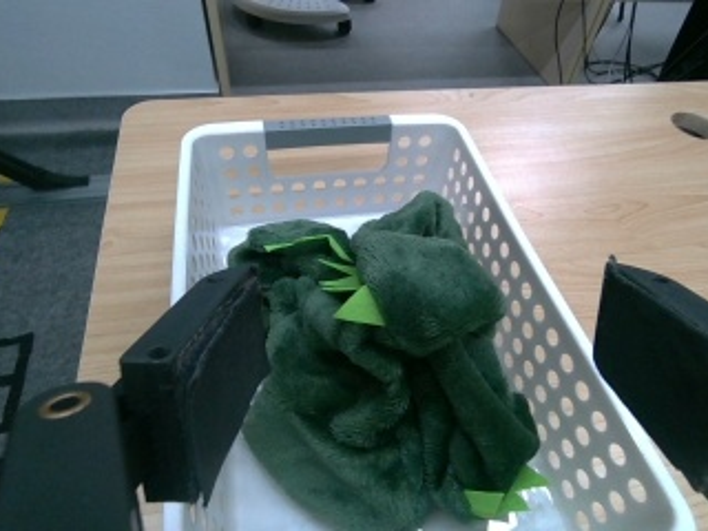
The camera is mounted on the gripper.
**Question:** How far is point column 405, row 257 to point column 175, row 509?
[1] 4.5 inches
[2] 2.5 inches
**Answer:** 1

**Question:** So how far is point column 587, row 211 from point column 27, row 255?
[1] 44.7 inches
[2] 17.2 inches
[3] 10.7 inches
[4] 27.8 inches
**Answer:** 1

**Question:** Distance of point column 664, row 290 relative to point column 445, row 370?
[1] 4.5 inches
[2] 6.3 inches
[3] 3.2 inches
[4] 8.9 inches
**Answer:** 1

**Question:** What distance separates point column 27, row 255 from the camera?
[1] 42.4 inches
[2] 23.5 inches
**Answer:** 1

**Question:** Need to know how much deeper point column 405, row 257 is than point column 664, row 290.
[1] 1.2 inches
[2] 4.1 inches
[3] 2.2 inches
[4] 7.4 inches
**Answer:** 2

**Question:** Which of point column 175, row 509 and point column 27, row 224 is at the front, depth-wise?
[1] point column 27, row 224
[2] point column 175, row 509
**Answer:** 2

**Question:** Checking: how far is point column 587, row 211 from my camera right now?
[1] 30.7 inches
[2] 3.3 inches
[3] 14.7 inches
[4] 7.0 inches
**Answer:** 3

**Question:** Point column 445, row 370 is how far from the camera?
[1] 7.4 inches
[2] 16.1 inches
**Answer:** 1

